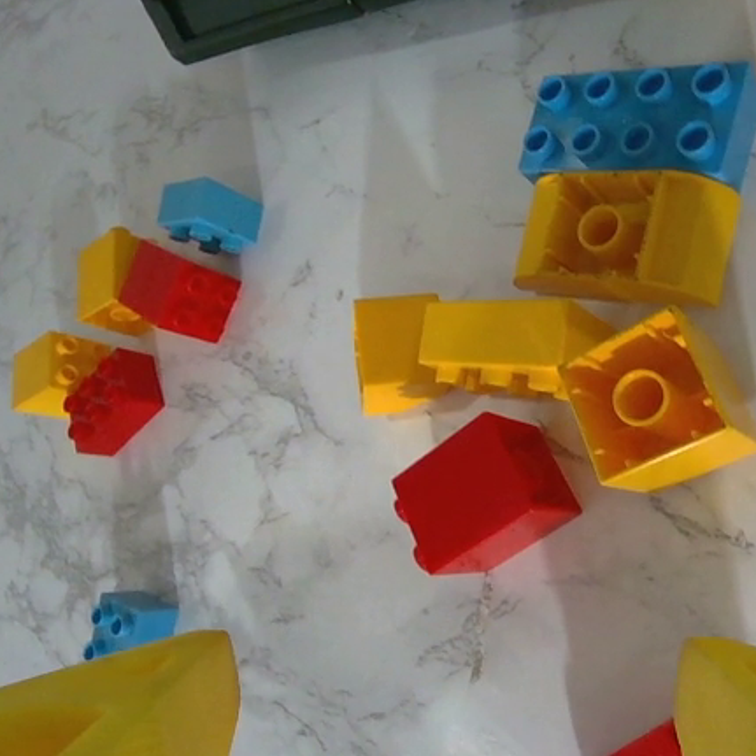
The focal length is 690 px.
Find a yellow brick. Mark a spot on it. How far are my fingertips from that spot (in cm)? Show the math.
Where the fingertips would meet: at (456, 670), depth ≈ 9.3 cm
Yellow brick: at (637, 235), depth ≈ 19.0 cm
Forward = object depth - fingertip depth = 19.0 - 9.3 = 9.7 cm
Right of the fingertips ≈ 5.1 cm
Down from the fingertips ≈ -8.2 cm
Total distance = sqrt(forward^2 + right^2 + down^2) = sqrt(9.7^2 + 5.1^2 + (-8.2)^2) = 13.7 cm
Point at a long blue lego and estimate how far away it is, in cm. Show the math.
Location: (688, 118)
Edges: (639, 169), (643, 69)
Size in the image = sqrt((643 - 639)^2 + (169 - 69)^2) = 100 px
Physical size ≈ 2.8 cm
Depth = focal length * physical size / size in the image = 690 * 2.8 / 100 = 19.3 cm
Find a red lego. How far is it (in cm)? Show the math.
Location: (484, 493)
Edges: (414, 537), (549, 452)
Size in the image = sqrt((549 - 414)^2 + (537 - 452)^2) = 160 px
Physical size ≈ 4.7 cm
Depth = focal length * physical size / size in the image = 690 * 4.7 / 160 = 20.3 cm
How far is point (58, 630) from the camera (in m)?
0.354
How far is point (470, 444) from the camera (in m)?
0.193
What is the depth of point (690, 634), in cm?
18.2
